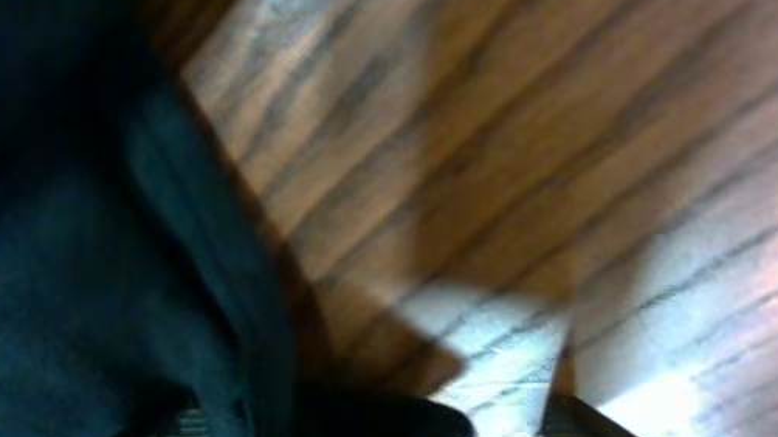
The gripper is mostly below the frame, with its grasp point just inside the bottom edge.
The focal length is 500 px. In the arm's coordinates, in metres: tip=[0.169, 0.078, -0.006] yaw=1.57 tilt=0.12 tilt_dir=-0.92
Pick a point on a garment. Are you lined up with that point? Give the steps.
Garment: pixel (87, 312)
Where the gripper would land: (372, 422)
Gap right in the image ≈ -0.050 m
Gap up in the image ≈ 0.022 m
Image right, in the arm's axes = (cos(yaw), sin(yaw)) = (cos(1.57), sin(1.57)) = (0.001, 1.000)
Image up, in the arm's axes = (-sin(yaw), cos(yaw)) = (-1.000, 0.001)
Move = gap right * image right + gap up * image up = -0.050 * (0.001, 1.000) + 0.022 * (-1.000, 0.001) = (-0.022, -0.050) m
New position = tip + move = (0.169, 0.078) + (-0.022, -0.050) = (0.147, 0.028) m
Length of the move = sqrt((-0.022)^2 + (-0.050)^2) = 0.055 m
Lined up (within 0.02 m)? 0.055 >= 0.02, so no
